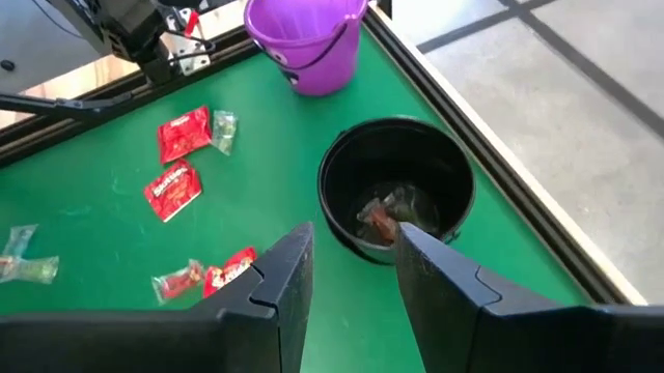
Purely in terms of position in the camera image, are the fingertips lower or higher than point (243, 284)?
higher

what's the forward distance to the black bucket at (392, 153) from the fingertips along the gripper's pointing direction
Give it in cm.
approx. 28.6 centimeters

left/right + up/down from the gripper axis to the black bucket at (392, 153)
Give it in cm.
6.1 centimeters to the right, then 5.0 centimeters down

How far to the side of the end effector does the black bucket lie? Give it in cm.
6.1 centimeters to the right

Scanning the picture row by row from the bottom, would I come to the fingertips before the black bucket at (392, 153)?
yes

